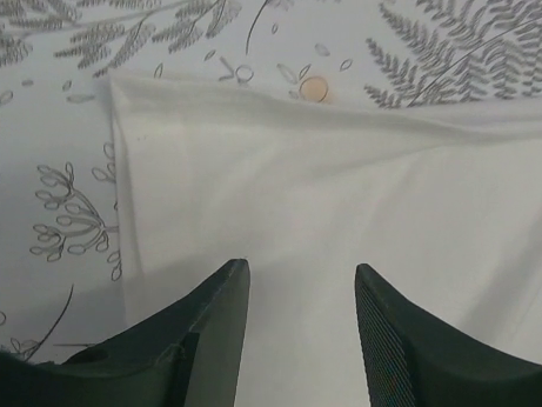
measured depth of point x=452, y=204 (centimeters): 21.4
measured depth of point x=523, y=355 (centimeters): 22.3
viewer distance to point x=412, y=14 (centimeters): 21.1
point x=128, y=139 distance from lens (centimeters): 17.6
